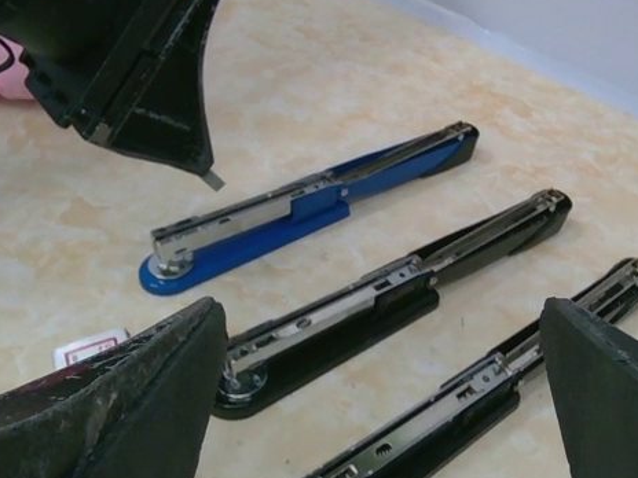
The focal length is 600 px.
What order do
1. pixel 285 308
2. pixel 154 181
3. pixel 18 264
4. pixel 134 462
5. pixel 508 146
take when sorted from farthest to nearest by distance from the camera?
pixel 508 146
pixel 154 181
pixel 18 264
pixel 285 308
pixel 134 462

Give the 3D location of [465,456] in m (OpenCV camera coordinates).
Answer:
(0.079, 0.117, 0.312)

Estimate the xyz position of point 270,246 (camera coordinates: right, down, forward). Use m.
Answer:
(-0.032, 0.005, 0.419)

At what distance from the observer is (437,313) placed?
38.2cm

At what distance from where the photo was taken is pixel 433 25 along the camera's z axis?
70.3 cm

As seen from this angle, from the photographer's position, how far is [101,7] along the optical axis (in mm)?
260

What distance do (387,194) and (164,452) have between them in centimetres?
37.2

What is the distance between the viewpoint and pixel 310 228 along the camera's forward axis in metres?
0.433

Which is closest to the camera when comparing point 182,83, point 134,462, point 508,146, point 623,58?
point 134,462

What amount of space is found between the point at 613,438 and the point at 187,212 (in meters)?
0.388

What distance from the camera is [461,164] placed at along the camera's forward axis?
498mm

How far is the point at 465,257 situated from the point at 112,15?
0.246m

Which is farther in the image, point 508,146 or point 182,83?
point 508,146

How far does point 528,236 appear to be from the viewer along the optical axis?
41.7 centimetres

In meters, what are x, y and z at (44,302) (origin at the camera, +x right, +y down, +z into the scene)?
(-0.166, 0.039, 0.392)

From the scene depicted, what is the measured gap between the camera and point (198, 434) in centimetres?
13.4

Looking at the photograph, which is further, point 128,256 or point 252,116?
point 252,116

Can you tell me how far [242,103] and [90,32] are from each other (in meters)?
0.303

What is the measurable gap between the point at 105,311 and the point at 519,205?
11.28 inches

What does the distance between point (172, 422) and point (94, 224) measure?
35.2 centimetres

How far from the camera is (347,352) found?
354 millimetres

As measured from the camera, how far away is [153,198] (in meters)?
0.464

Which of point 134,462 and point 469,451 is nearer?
point 134,462
